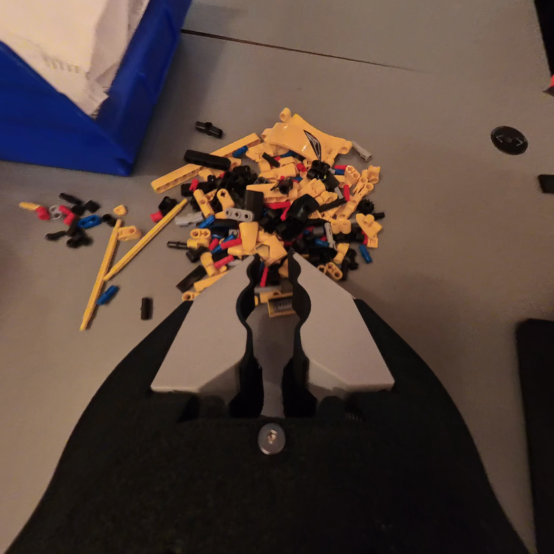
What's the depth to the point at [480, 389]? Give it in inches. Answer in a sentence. Along the camera's viewing axis, the point at [480, 389] is 6.4 inches out.
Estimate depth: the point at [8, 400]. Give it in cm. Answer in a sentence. Looking through the camera, the point at [8, 400] is about 15.2 centimetres away.
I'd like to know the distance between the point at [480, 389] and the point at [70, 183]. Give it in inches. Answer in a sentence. The point at [480, 389] and the point at [70, 183] are 14.1 inches apart.
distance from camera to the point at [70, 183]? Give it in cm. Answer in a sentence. The point at [70, 183] has a depth from the camera of 19.8 centimetres.
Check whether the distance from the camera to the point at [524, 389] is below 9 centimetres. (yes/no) no
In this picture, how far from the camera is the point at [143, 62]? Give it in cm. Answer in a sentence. The depth of the point at [143, 62] is 17.5 centimetres.
